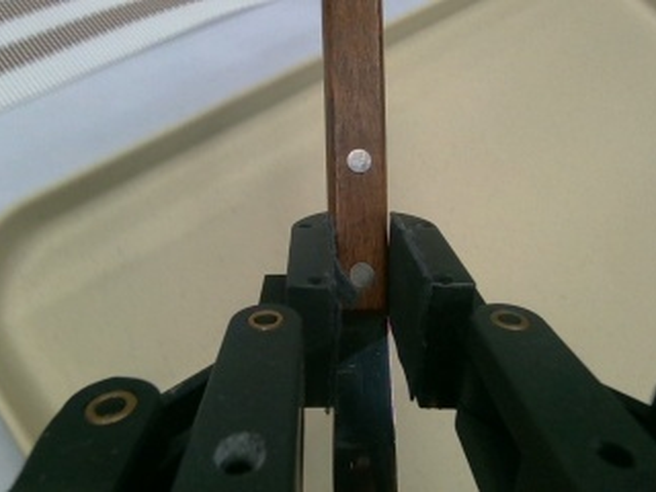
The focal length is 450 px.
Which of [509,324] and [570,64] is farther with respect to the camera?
[570,64]

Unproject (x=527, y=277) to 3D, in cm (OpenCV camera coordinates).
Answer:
(8.0, 1.3, 18.1)

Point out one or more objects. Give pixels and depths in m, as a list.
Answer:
- wooden utensil handle [353, 132]: 0.101 m

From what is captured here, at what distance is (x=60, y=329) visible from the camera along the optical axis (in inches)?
5.14

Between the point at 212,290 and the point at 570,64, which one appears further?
the point at 570,64

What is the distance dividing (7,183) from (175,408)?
4.94 inches

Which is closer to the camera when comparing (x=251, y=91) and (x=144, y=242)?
(x=144, y=242)

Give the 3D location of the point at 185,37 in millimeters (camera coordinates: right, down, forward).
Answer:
(-61, -89, 187)

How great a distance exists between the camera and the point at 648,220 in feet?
0.688

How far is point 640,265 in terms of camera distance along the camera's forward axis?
0.199m

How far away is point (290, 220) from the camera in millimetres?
162

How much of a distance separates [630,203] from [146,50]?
226mm

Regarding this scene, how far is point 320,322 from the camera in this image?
77mm

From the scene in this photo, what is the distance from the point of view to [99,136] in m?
0.159

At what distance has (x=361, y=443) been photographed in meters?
0.091

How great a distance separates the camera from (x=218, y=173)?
0.162 metres

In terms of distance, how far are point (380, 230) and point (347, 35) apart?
4.6 cm

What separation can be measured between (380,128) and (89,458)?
83 mm
